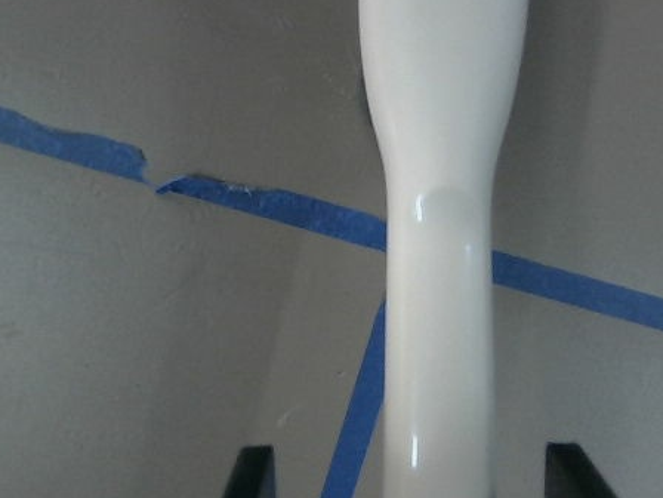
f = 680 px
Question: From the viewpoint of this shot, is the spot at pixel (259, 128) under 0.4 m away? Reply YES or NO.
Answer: YES

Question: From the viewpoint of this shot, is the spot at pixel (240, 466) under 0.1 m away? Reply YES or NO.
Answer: NO

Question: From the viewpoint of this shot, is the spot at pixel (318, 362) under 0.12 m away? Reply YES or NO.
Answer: NO

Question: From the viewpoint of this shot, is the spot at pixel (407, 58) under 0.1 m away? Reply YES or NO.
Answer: NO

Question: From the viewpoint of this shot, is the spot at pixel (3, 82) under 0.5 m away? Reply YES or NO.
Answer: YES

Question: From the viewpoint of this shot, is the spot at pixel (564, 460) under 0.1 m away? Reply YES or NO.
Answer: NO

